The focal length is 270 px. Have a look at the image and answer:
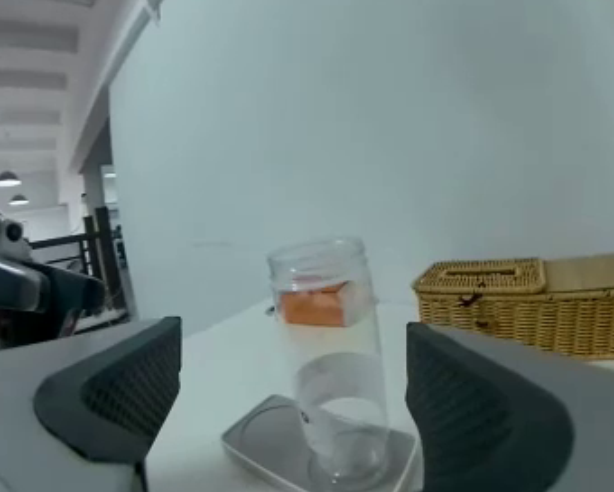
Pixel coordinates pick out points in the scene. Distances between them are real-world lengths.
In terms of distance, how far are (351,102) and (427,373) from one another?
56.0cm

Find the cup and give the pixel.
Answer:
(331, 350)

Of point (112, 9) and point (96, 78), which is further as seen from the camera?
point (96, 78)

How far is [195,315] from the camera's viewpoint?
120.5cm

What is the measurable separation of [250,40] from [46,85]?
500.8 centimetres

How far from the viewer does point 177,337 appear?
9.2 centimetres

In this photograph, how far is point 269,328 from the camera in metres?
0.580

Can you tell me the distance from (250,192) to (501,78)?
2.193 ft

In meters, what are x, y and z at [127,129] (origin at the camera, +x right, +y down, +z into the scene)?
(-1.124, -0.678, 1.385)

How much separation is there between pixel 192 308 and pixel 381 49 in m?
1.235

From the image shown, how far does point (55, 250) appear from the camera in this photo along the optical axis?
104.88 inches

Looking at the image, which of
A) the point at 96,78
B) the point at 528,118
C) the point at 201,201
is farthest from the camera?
the point at 96,78

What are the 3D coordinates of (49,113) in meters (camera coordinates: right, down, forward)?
(-4.858, -2.212, 3.468)

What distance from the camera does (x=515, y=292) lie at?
0.295m

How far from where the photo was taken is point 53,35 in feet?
6.556

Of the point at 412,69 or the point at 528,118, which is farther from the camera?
the point at 412,69

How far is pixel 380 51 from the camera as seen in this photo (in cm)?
44.8

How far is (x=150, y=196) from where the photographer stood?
1.278m
